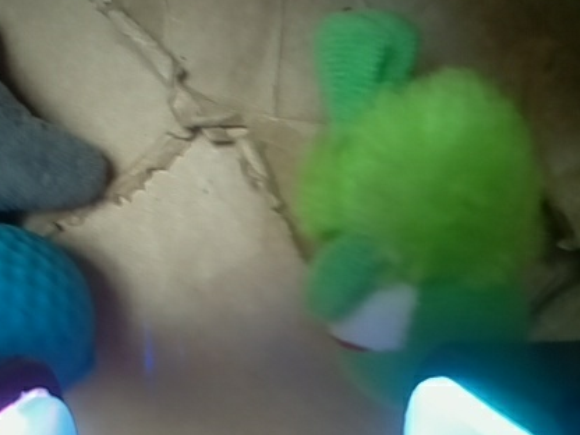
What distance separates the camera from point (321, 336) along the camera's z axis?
0.359 ft

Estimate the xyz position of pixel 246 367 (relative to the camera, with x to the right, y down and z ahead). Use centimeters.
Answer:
(-1.0, 3.5, 10.7)

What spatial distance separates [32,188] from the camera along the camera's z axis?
8.7 cm

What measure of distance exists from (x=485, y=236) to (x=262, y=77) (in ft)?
0.208

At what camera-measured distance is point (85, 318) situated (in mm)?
85

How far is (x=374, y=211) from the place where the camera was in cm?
7.4

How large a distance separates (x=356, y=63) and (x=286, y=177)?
0.118 ft

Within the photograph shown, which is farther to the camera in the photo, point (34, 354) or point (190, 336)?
point (190, 336)

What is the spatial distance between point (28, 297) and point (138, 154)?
4.5cm

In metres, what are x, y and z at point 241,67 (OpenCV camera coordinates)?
(-0.011, -0.036, 0.110)

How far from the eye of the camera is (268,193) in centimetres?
10.8

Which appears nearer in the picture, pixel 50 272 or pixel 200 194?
pixel 50 272

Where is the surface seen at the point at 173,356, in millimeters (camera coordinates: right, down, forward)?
(-27, 33, 105)

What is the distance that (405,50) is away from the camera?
0.085 metres

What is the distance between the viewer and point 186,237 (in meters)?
0.107

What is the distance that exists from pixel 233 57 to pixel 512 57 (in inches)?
2.58

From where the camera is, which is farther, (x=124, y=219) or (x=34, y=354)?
(x=124, y=219)

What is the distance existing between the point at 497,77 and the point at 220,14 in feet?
0.221

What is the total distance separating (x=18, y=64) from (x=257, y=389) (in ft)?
0.324

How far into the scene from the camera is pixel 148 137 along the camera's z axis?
10.7cm

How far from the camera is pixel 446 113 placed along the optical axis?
73 millimetres
